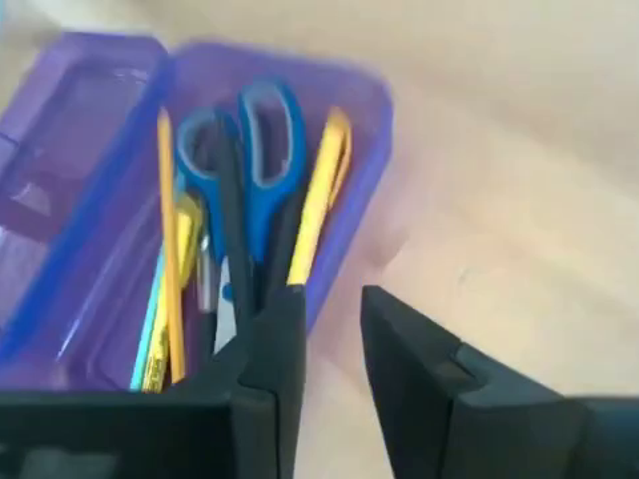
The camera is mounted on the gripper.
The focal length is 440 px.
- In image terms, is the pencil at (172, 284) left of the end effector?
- Yep.
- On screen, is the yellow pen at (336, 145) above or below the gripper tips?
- Above.
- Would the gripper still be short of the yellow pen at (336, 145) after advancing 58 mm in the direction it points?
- Yep.
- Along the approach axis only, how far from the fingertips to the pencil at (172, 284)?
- 98 mm.
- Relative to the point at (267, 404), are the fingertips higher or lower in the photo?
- Higher.
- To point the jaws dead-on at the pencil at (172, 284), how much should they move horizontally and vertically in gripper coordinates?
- Left 71 mm / down 40 mm.
